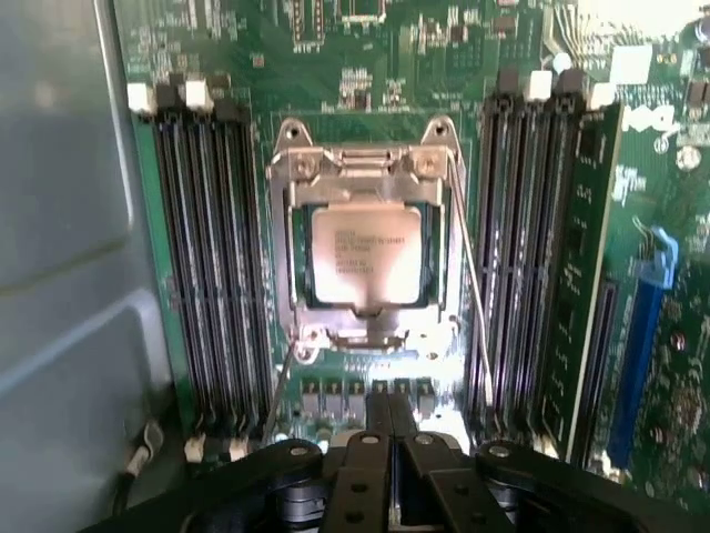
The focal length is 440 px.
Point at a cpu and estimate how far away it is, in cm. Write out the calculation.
Location: (366, 254)
Opposite edges: (312, 257), (421, 254)
Span in the image = sqrt((421 - 312)**2 + (257 - 254)**2) = 109 px
True span ~ 4.3 cm
Distance from the camera = focal length * true span / span in the image = 440 * 4.3 / 109 = 17.4 cm
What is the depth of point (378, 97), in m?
0.161
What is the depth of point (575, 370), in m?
0.160
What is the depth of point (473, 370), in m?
0.191
